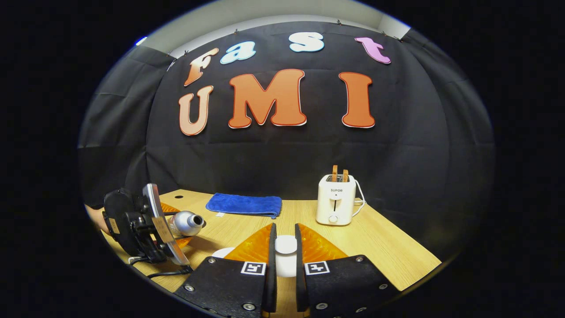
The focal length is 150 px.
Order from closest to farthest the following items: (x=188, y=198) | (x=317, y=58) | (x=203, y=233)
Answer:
(x=203, y=233) → (x=317, y=58) → (x=188, y=198)

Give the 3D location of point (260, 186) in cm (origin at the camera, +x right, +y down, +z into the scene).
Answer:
(-10.8, 12.9, 65.5)

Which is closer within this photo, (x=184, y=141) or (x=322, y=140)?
(x=322, y=140)

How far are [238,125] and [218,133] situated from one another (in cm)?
11.9

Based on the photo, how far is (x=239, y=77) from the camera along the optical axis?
0.569m

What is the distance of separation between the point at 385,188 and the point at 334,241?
421 millimetres

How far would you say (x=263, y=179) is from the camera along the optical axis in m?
0.644

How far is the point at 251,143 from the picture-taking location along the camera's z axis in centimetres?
62.0

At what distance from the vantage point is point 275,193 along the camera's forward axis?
2.136 ft

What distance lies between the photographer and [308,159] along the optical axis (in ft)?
1.943

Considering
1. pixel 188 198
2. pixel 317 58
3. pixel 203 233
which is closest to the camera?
pixel 203 233

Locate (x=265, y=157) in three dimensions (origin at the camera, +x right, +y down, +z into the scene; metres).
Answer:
(-0.082, -0.027, 0.622)

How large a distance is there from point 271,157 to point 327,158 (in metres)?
0.245

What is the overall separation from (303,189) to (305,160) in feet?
0.502

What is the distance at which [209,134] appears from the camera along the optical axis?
64.1cm

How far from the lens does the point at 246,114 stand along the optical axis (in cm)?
59.9

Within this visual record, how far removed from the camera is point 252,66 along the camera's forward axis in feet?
1.801

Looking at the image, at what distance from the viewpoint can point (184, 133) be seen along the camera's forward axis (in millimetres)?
671

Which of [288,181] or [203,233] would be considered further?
[288,181]

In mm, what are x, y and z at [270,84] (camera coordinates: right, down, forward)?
(-60, -406, 549)

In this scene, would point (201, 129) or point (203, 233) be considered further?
point (201, 129)

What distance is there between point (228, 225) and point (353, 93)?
2.488ft

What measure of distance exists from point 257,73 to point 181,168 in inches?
29.76
